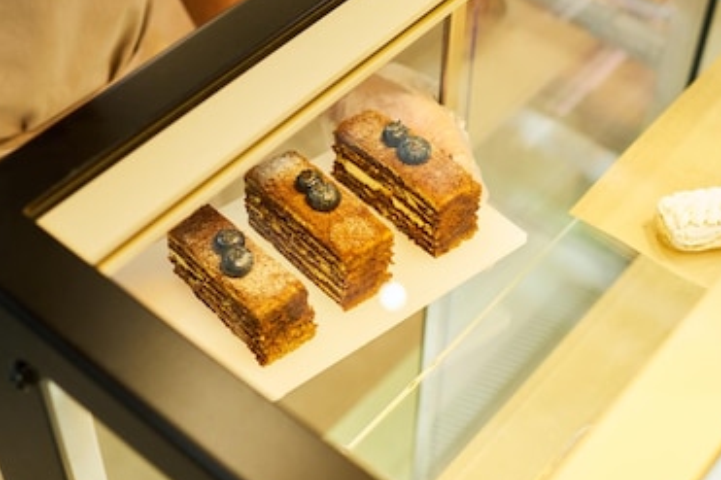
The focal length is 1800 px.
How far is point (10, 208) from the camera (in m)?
1.036
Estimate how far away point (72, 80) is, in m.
1.613
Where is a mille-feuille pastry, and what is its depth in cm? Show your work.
Pixel: (241, 284)
Edges: (181, 222), (300, 344)
Apparent span = √((300 - 181)² + (344 - 222)²) = 170 px
Physical span ≈ 10.8 cm
Distance = focal length × physical span / apparent span = 1800 × 10.8 / 170 = 114.4 cm
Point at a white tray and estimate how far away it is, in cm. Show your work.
Pixel: (327, 313)
Edges: (156, 313), (525, 240)
Apparent span = √((525 - 156)² + (313 - 240)²) = 376 px
Physical span ≈ 24.7 cm
Distance = focal length × physical span / apparent span = 1800 × 24.7 / 376 = 118.2 cm
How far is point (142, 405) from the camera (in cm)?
96.1
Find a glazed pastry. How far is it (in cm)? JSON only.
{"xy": [720, 212], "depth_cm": 130.8}
